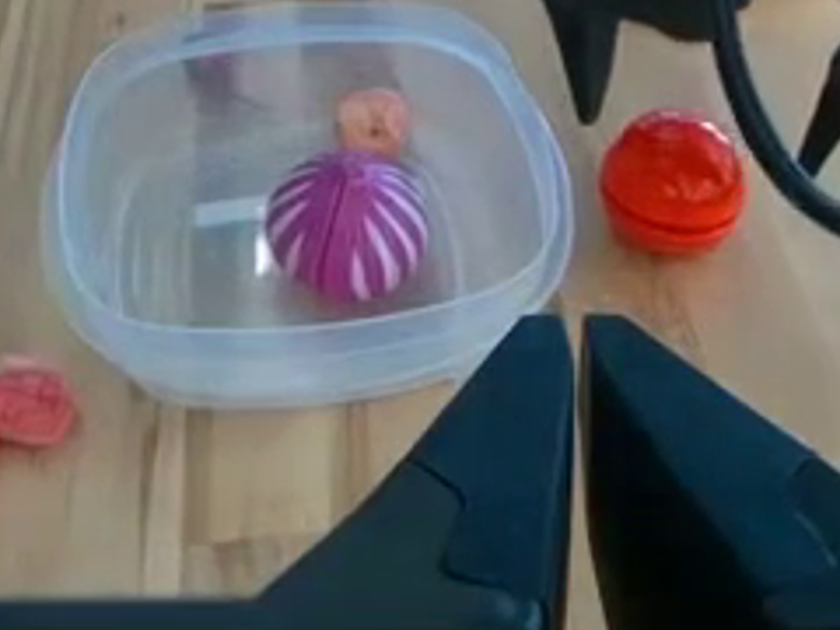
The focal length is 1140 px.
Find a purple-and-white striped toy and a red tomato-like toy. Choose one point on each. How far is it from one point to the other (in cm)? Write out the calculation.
Purple-and-white striped toy: pixel (351, 232), depth: about 39.2 cm
Red tomato-like toy: pixel (670, 162), depth: about 42.3 cm
Difference in the image plane: about 11.8 cm
Depth difference = 42.3 - 39.2 = 3.1 cm
Total distance = sqrt(difference in the image plane^2 + depth difference^2) = sqrt(11.8^2 + 3.1^2) = 12.2 cm
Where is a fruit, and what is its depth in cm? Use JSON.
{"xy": [22, 407], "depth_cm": 35.3}
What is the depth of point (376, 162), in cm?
41.4
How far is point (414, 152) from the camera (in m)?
0.47
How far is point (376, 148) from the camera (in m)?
0.45
